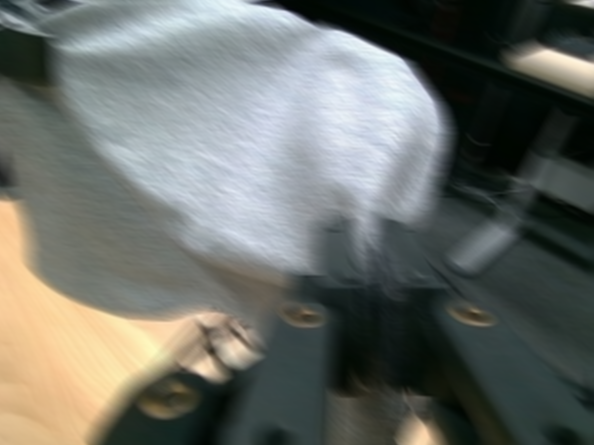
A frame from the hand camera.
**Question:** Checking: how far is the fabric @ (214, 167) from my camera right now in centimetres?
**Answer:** About 16.9 cm

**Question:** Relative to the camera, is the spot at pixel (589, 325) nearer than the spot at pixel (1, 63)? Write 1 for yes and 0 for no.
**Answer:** 0

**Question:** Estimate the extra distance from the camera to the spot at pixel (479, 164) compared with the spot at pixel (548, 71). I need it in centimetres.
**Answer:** About 100.6 cm

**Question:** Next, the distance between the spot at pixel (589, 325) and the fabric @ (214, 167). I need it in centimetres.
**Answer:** About 152.3 cm

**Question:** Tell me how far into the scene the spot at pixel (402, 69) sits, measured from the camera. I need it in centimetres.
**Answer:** About 16.3 cm

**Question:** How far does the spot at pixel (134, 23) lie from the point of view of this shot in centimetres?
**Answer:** About 16.9 cm

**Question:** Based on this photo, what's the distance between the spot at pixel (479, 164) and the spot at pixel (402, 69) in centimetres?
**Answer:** About 195.7 cm

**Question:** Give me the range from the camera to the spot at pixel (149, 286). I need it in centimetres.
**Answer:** About 18.6 cm

